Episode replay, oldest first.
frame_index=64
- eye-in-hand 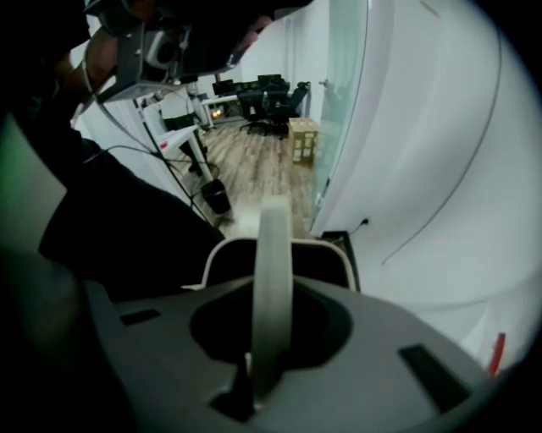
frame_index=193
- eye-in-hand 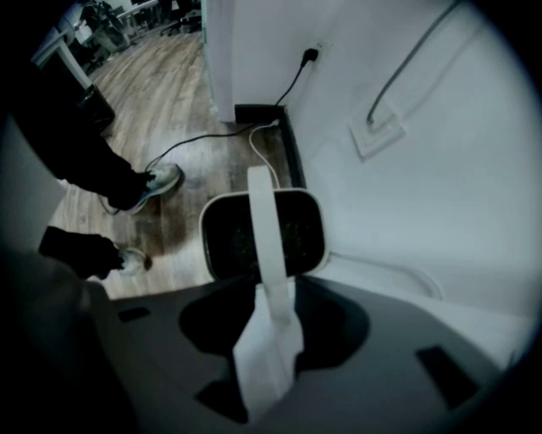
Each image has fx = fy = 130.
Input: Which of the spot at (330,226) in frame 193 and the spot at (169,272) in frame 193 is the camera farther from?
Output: Comparing the spot at (169,272) in frame 193 and the spot at (330,226) in frame 193, the more distant object is the spot at (169,272) in frame 193.
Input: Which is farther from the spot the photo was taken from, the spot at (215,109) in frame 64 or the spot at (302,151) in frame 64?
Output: Of the pair the spot at (215,109) in frame 64 and the spot at (302,151) in frame 64, the one farther out is the spot at (215,109) in frame 64.
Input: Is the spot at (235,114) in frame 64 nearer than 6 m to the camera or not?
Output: yes
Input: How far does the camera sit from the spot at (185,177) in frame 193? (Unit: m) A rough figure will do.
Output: The camera's distance to the spot at (185,177) in frame 193 comes out to 0.4 m.
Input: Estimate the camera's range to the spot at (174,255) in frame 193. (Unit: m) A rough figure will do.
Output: The distance between the lens and the spot at (174,255) in frame 193 is 0.4 m.
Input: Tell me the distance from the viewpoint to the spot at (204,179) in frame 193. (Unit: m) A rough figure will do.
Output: The estimated depth of the spot at (204,179) in frame 193 from the camera is 0.4 m.
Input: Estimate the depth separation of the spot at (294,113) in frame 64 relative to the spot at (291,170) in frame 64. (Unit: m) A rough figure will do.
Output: The range offset of the spot at (294,113) in frame 64 beyond the spot at (291,170) in frame 64 is 0.5 m.
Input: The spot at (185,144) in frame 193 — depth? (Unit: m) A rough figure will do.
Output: From the lens, the spot at (185,144) in frame 193 is about 0.4 m away.
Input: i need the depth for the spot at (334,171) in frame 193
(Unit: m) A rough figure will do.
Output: Along the camera's viewing axis, the spot at (334,171) in frame 193 is 0.3 m out.
